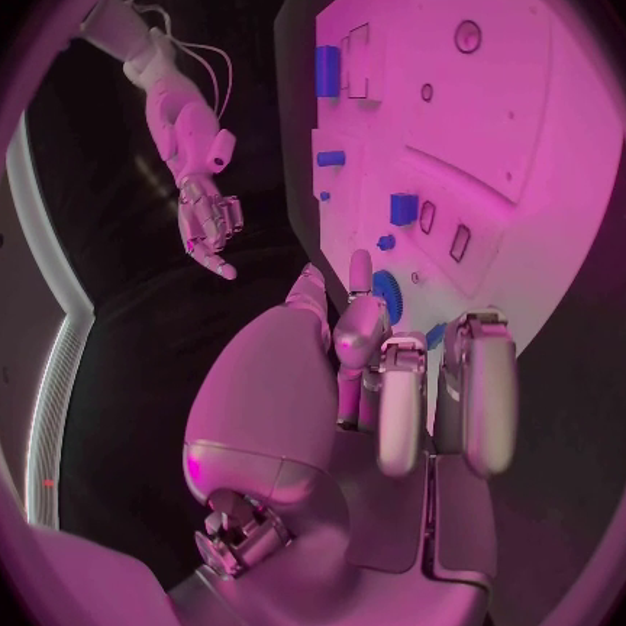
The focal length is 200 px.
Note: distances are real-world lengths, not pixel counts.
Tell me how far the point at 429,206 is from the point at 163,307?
42.55 inches

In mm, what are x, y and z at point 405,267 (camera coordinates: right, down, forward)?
(99, -40, 197)

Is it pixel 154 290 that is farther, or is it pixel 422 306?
pixel 154 290

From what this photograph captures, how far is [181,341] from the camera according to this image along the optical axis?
72.2 centimetres

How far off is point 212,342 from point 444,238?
2.579 feet

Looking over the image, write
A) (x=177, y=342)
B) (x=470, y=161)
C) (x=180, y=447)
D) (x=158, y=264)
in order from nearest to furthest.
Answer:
(x=470, y=161) → (x=180, y=447) → (x=177, y=342) → (x=158, y=264)

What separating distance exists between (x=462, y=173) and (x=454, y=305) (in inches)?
3.53

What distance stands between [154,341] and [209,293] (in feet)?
1.03

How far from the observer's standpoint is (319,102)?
0.24m

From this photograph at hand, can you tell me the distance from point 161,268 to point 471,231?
1.35 metres

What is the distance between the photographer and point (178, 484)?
442 mm

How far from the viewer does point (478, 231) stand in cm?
10.5

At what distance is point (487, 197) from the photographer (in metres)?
0.09

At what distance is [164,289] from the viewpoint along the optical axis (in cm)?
88.7

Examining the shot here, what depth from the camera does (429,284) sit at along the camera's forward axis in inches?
6.71

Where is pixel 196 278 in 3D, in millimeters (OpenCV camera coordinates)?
(-603, -141, 920)

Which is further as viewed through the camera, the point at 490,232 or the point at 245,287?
the point at 245,287

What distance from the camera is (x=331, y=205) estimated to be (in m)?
0.30

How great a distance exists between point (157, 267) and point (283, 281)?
835mm

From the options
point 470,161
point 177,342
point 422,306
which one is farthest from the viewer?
point 177,342

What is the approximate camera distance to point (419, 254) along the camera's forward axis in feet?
0.57

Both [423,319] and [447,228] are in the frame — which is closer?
[447,228]

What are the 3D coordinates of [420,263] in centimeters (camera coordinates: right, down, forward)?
(10.6, -4.0, 17.4)
